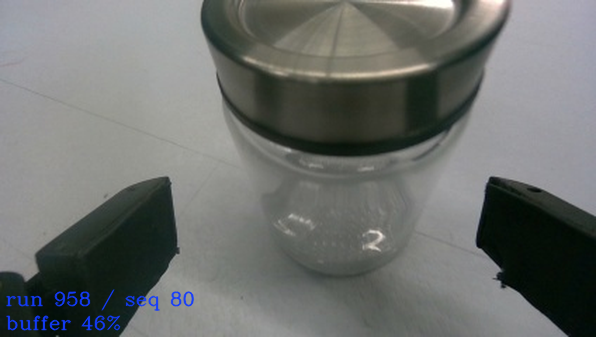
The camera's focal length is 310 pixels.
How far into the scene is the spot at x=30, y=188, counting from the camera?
7.3 inches
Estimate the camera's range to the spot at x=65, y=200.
7.0 inches
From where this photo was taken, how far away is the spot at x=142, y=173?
7.2 inches
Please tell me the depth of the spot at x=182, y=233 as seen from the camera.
6.2 inches
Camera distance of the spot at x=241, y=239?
6.0 inches
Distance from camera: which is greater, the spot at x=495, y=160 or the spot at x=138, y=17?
The spot at x=138, y=17
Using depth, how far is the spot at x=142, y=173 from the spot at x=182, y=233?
2.1 inches
